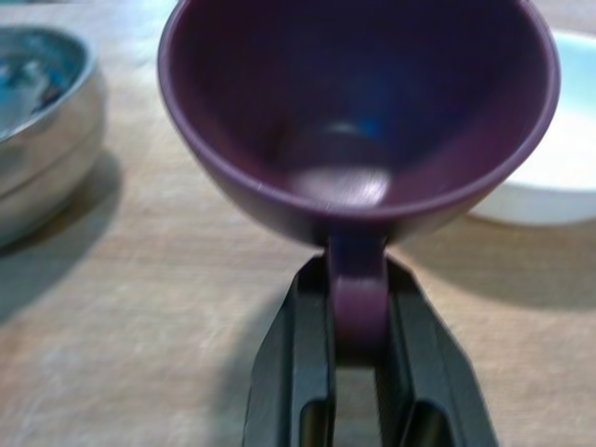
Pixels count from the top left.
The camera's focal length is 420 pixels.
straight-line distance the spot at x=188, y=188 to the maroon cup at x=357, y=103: 114 millimetres.
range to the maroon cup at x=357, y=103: 145 millimetres.
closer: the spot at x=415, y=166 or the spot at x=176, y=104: The spot at x=176, y=104.
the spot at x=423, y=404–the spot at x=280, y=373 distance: 23 millimetres.
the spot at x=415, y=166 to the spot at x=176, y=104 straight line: 81 millimetres.
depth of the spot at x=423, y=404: 66 millimetres.
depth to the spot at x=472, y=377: 70 millimetres.
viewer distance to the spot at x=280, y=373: 70 millimetres.
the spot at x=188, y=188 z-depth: 225 millimetres.
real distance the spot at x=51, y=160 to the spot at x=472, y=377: 179 millimetres.
